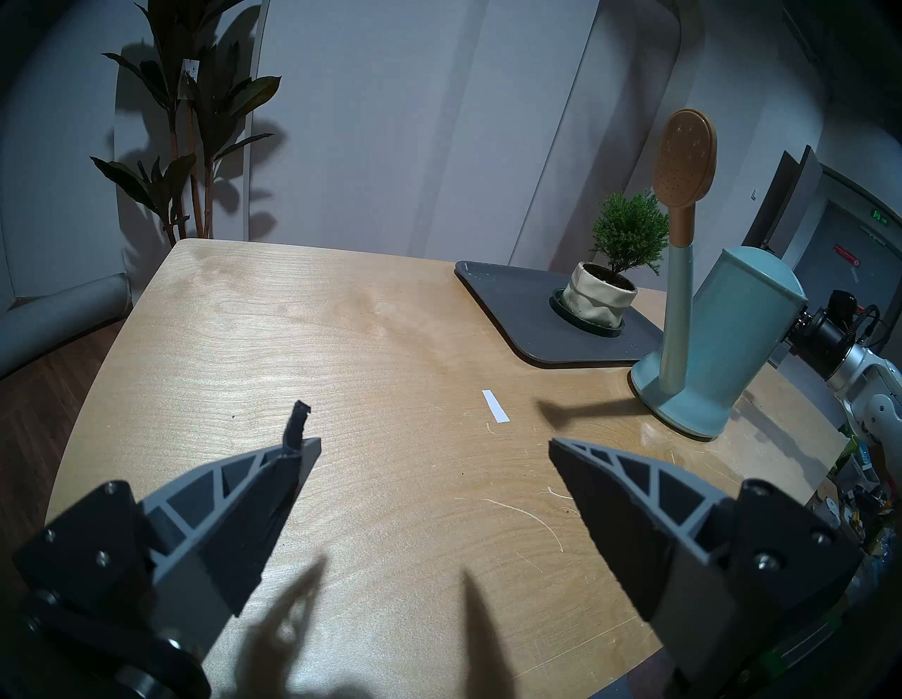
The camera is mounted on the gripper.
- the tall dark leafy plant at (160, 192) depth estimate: 97 cm
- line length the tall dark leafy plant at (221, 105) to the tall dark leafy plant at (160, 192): 35 cm
